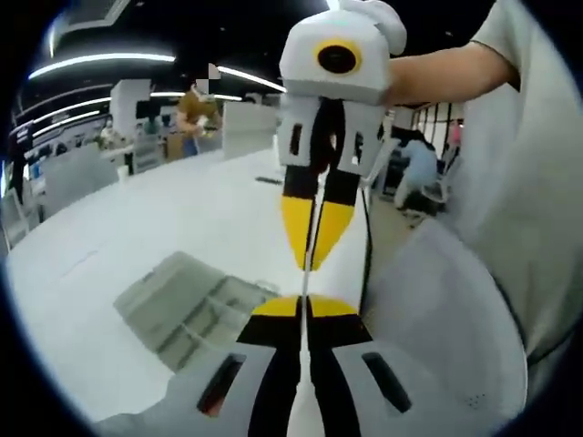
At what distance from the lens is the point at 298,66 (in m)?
0.099

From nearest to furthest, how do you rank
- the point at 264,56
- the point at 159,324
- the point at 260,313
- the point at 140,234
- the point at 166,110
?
the point at 260,313 → the point at 159,324 → the point at 140,234 → the point at 166,110 → the point at 264,56

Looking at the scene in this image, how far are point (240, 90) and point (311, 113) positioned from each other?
18.092ft

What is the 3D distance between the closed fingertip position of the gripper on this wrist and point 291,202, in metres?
0.057

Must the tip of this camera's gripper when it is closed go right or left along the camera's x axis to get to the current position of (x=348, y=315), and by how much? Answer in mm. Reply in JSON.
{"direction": "right", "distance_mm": 25}

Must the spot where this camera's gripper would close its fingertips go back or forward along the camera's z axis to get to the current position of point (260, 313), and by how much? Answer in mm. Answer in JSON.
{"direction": "back", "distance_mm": 40}

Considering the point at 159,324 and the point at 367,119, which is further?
the point at 159,324

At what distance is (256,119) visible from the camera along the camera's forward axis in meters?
1.330

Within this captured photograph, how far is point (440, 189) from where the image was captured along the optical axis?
201.0 cm

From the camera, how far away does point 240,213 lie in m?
0.519

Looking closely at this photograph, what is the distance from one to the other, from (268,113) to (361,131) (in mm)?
1597

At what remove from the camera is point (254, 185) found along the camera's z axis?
28.88 inches

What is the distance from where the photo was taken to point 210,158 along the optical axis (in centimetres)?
116.4

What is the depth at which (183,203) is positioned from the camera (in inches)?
21.25

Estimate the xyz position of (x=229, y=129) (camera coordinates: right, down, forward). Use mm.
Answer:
(-438, -512, 1065)

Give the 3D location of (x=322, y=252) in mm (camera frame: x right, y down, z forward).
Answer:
(15, 26, 121)

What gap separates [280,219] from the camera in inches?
20.00

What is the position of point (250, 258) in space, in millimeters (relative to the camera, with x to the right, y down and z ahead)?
(-96, 89, 363)

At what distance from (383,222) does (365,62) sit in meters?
2.411

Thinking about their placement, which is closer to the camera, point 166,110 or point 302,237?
point 302,237

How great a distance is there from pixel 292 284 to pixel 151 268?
0.913 ft

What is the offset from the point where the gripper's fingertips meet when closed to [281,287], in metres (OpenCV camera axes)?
(-0.029, 0.075, 0.182)

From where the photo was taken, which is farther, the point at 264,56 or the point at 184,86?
the point at 264,56

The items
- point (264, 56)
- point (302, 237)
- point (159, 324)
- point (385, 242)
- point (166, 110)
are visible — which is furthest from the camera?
point (264, 56)

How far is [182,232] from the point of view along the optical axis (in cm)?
40.3

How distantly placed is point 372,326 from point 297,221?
9.37 inches

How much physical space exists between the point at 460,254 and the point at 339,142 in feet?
0.654
